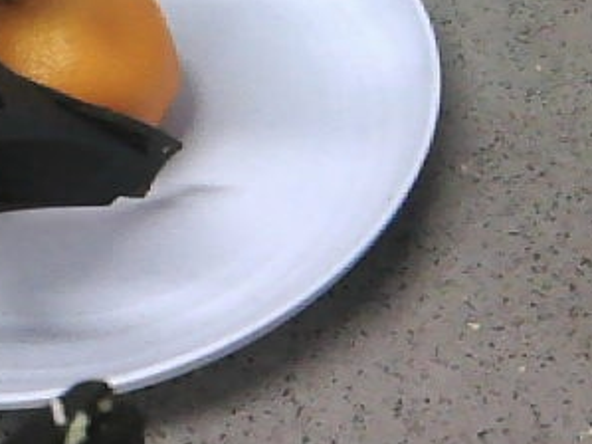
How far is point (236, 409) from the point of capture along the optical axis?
269mm

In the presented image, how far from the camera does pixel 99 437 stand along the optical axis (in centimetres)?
10.5

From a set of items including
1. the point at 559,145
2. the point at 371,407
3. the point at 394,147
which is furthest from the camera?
the point at 559,145

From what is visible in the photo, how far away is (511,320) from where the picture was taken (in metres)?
0.279

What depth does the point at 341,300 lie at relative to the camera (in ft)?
0.944

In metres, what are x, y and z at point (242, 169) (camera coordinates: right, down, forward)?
(-0.017, -0.017, 0.317)

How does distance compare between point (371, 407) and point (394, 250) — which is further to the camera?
point (394, 250)

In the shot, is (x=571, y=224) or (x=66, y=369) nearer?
(x=66, y=369)

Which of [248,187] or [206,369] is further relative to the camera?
[248,187]

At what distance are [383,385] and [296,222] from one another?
0.059 m

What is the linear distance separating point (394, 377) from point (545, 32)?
0.153 m

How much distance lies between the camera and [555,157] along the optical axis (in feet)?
1.033

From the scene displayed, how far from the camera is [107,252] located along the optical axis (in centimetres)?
30.3

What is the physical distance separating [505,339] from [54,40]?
15.0cm

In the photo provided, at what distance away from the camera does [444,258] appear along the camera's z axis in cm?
29.4

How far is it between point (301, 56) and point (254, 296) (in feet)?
0.331

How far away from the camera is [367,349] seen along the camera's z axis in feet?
0.909

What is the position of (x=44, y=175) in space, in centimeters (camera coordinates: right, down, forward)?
(-6.5, -1.2, 26.4)

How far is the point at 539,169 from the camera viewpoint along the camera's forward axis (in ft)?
1.025

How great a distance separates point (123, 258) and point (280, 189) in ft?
0.169

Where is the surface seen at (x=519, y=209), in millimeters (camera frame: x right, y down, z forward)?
(71, -4, 303)

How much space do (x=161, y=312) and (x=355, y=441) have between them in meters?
0.067

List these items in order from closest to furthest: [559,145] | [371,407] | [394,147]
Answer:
[371,407], [394,147], [559,145]
